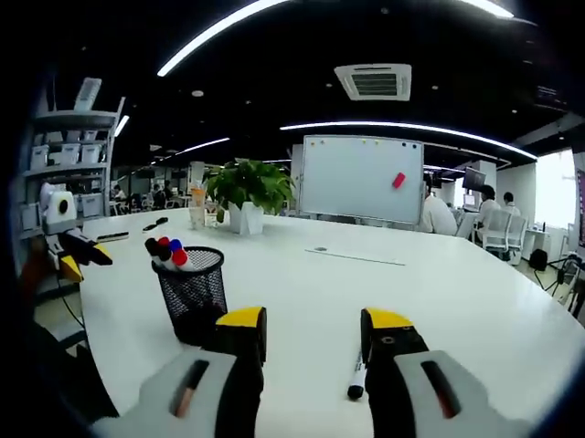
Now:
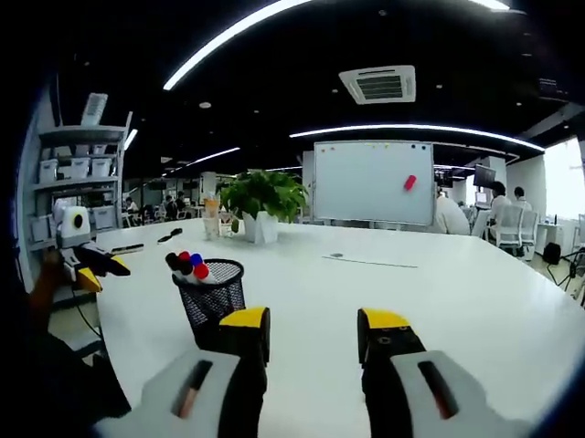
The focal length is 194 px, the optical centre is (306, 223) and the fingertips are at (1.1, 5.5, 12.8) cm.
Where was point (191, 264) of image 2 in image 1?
[170, 250]
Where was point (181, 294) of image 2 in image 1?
[160, 282]
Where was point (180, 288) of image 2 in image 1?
[159, 276]
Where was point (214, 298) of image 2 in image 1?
[192, 287]
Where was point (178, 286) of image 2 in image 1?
[157, 273]
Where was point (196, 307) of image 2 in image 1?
[175, 296]
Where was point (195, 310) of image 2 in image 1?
[173, 299]
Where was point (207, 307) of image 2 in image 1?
[185, 296]
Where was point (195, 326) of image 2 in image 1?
[174, 316]
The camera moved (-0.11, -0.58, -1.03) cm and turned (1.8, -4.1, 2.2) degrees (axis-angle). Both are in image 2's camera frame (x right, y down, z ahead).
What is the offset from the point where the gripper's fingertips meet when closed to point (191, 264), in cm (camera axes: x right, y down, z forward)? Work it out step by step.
In image 1: (170, 250)
Lens distortion: too large to triangulate
Depth ≈ 15.8 cm
Right of the camera ≈ -11.1 cm
Down from the camera ≈ 4.0 cm
Offset = (right, down, depth) - fingertips = (-11.1, 4.0, 15.8) - (1.1, 5.5, 12.8) = (-12.2, -1.5, 3.0) cm
Is that point where the fingertips would close? no
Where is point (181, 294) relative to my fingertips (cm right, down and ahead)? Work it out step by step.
In image 1: (160, 282)
Lens distortion: too large to triangulate
Depth ≈ 16.6 cm
Right of the camera ≈ -13.6 cm
Down from the camera ≈ 7.7 cm
Offset = (right, down, depth) - fingertips = (-13.6, 7.7, 16.6) - (1.1, 5.5, 12.8) = (-14.7, 2.2, 3.8) cm
Is that point where the fingertips would close? no
